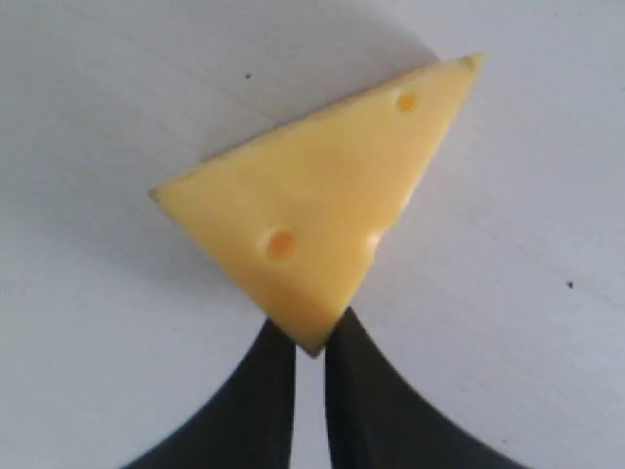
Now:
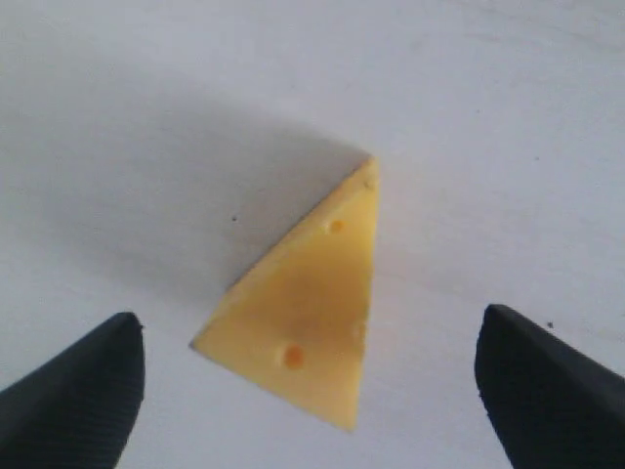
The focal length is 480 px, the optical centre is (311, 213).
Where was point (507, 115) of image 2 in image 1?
[601, 34]
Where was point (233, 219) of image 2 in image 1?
[247, 76]
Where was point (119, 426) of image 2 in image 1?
on the gripper
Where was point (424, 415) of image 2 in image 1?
[409, 365]
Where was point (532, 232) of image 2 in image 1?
[588, 177]
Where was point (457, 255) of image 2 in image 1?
[500, 186]
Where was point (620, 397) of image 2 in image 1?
on the gripper
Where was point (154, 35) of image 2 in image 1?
out of view
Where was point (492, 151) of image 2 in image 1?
[574, 72]
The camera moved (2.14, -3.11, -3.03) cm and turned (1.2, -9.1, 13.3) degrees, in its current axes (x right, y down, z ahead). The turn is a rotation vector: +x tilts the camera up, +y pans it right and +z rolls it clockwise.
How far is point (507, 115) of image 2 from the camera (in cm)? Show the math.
Match in image 1: (601, 34)
Lens distortion: small
Without the rotation = (601, 34) rotated by (-1.2, 9.1, -13.3) degrees = (657, -51)
Parallax in y = -51 - 115 = -166 px
Pixels from centre = -51 - 213 = -264 px
Depth = (focal length * move down - pixels from centre * move ahead) / parallax = (480 * (-3.11) - (-264) * (-3.03)) / (-166) = (-1492.8 - 799.92) / (-166) = -2292.72 / (-166) = 13.8 cm
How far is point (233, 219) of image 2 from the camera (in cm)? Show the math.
Match in image 1: (247, 76)
Lens distortion: small
Without the rotation = (247, 76) rotated by (-1.2, 9.1, -13.3) degrees = (295, 98)
Parallax in y = 98 - 219 = -121 px
Pixels from centre = 98 - 213 = -115 px
Depth = (focal length * move down - pixels from centre * move ahead) / parallax = (480 * (-3.11) - (-115) * (-3.03)) / (-121) = (-1492.8 - 348.45) / (-121) = -1841.25 / (-121) = 15.2 cm
